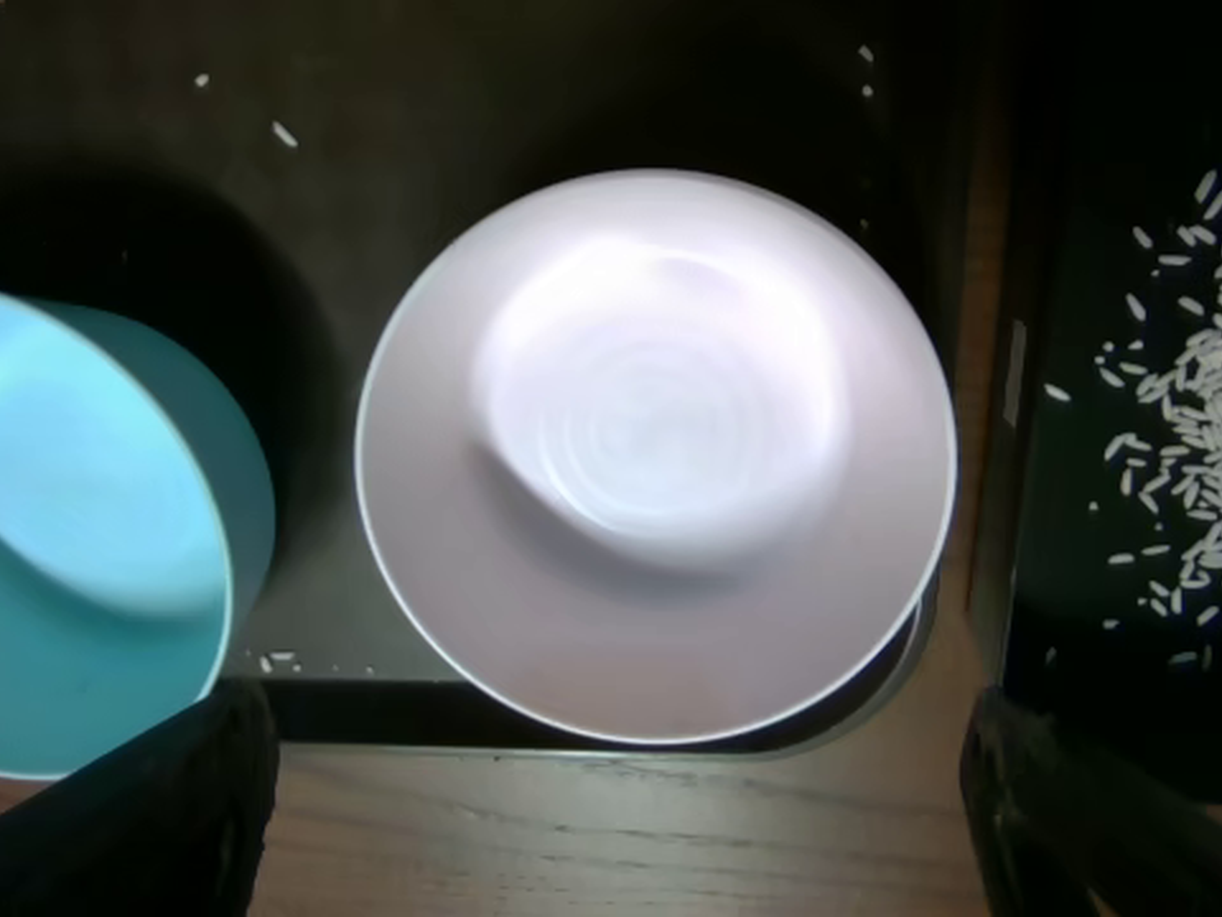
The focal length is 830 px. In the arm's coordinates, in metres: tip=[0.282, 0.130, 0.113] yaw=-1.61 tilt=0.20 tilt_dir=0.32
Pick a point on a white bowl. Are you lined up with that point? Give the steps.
White bowl: pixel (658, 429)
Spot straight below the gripper: (645, 478)
Offset right in the image ≈ 0.003 m
Offset up in the image ≈ 0.013 m
Image right, in the arm's axes = (cos(yaw), sin(yaw)) = (cos(-1.61), sin(-1.61)) = (-0.039, -0.999)
Image up, in the arm's axes = (-sin(yaw), cos(yaw)) = (0.999, -0.039)
Move = offset right * image right + offset up * image up = 0.003 * (-0.039, -0.999) + 0.013 * (0.999, -0.039) = (0.013, -0.004) m
Target = tip + move = (0.282, 0.130) + (0.013, -0.004) = (0.295, 0.126) m
Distance to move = sqrt(0.013^2 + (-0.004)^2) = 0.014 m
Lined up (within 0.02 m)? 0.014 < 0.02, so yes
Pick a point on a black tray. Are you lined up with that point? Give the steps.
Black tray: pixel (1179, 85)
Spot straight below the gripper: (645, 478)
Offset right in the image ≈ 0.115 m
Offset up in the image ≈ 0.093 m
Image right, in the arm's axes = (cos(yaw), sin(yaw)) = (cos(-1.61), sin(-1.61)) = (-0.039, -0.999)
Image up, in the arm's axes = (-sin(yaw), cos(yaw)) = (0.999, -0.039)
Move = offset right * image right + offset up * image up = 0.115 * (-0.039, -0.999) + 0.093 * (0.999, -0.039) = (0.088, -0.119) m
Target = tip + move = (0.282, 0.130) + (0.088, -0.119) = (0.370, 0.011) m
Distance to move = sqrt(0.088^2 + (-0.119)^2) = 0.148 m
Lined up (within 0.02 m)? 0.148 >= 0.02, so no
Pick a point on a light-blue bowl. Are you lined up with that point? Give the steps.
Light-blue bowl: pixel (42, 513)
Spot straight below the gripper: (645, 478)
Offset right in the image ≈ -0.169 m
Offset up in the image ≈ -0.015 m
Image right, in the arm's axes = (cos(yaw), sin(yaw)) = (cos(-1.61), sin(-1.61)) = (-0.039, -0.999)
Image up, in the arm's axes = (-sin(yaw), cos(yaw)) = (0.999, -0.039)
Move = offset right * image right + offset up * image up = -0.169 * (-0.039, -0.999) + (-0.015) * (0.999, -0.039) = (-0.008, 0.169) m
Target = tip + move = (0.282, 0.130) + (-0.008, 0.169) = (0.274, 0.299) m
Distance to move = sqrt((-0.008)^2 + 0.169^2) = 0.169 m
Lined up (within 0.02 m)? 0.169 >= 0.02, so no
